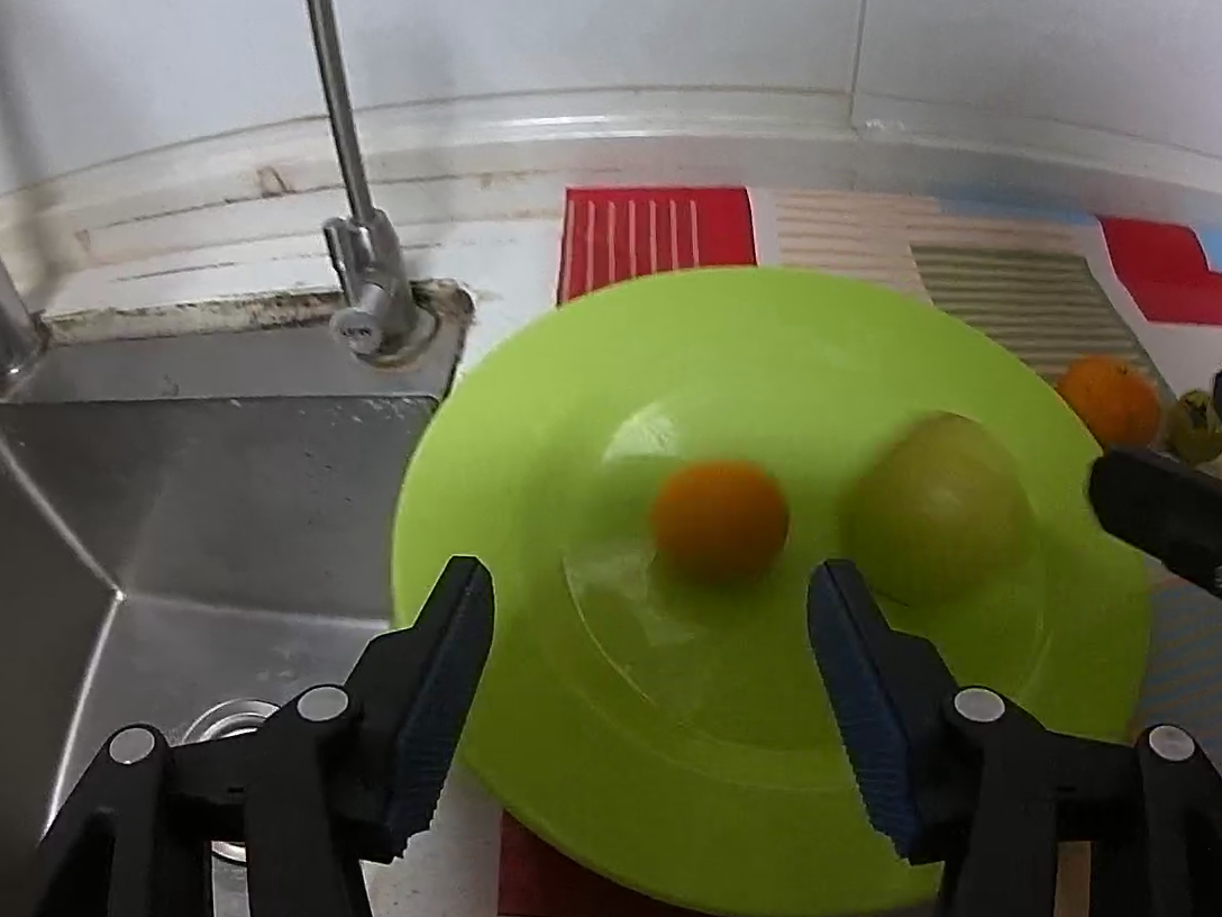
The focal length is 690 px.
Input: In a horizontally mirrored copy of this shot, the small orange mandarin at x=717, y=517 sits on which side of the green apple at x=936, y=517, left or right?
A: left B: right
Output: B
Input: With col = 1 - int(2 * x / width), which index would the green apple get, column 1 or column 0?
A: column 1 B: column 0
Output: B
